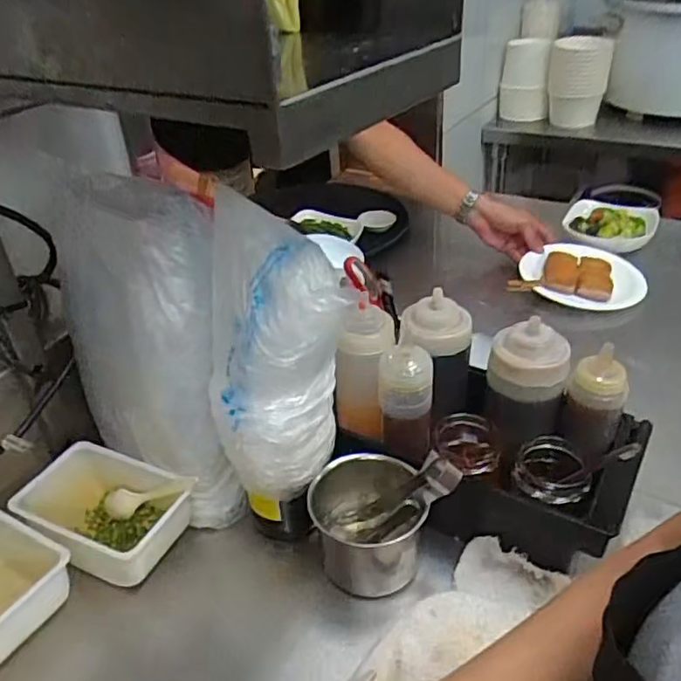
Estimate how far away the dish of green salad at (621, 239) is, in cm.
107.3
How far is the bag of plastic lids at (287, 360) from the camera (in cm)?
46.8
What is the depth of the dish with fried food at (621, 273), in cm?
98.4
